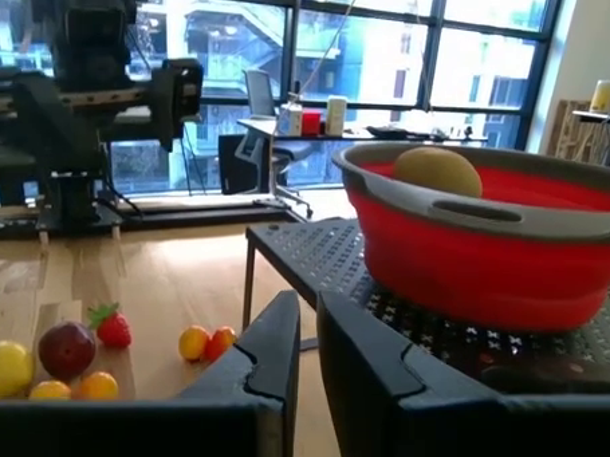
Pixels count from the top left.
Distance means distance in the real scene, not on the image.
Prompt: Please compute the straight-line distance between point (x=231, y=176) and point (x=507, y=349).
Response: 3.34 m

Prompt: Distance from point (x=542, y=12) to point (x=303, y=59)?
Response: 2.42 m

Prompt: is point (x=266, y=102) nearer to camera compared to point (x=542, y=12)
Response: yes

